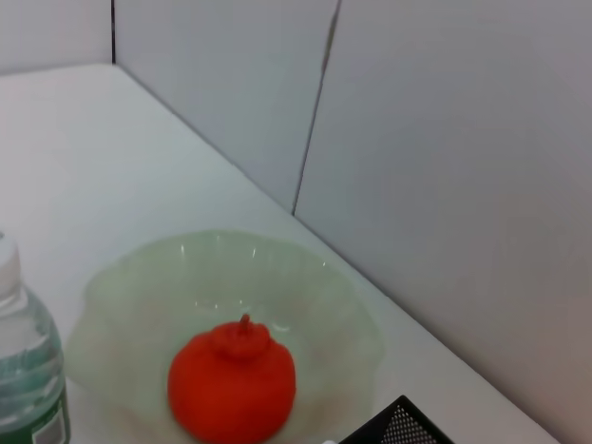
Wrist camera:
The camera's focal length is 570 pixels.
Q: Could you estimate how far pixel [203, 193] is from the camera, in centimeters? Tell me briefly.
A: Along the camera's viewing axis, pixel [203, 193] is 61.9cm out.
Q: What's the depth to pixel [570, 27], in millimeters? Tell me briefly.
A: Relative to the camera, pixel [570, 27] sits at a depth of 341mm.
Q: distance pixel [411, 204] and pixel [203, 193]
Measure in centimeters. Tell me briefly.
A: The estimated distance from pixel [203, 193] to pixel [411, 204] is 24.2cm.
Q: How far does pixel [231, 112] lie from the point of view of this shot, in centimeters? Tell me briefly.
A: In camera coordinates, pixel [231, 112] has a depth of 63.7cm.
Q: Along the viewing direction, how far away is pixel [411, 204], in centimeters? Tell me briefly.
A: The camera is separated from pixel [411, 204] by 47.7cm.
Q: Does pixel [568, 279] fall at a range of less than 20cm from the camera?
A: No
